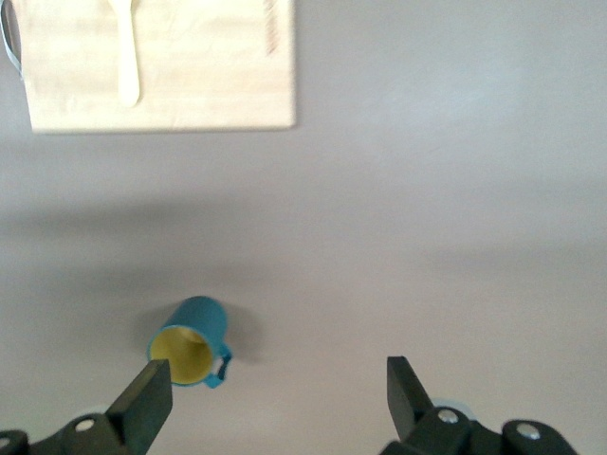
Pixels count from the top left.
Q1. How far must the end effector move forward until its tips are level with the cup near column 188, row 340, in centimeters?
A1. around 31.9 cm

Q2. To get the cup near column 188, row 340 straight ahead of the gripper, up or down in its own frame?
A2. down

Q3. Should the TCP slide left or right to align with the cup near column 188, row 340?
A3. left

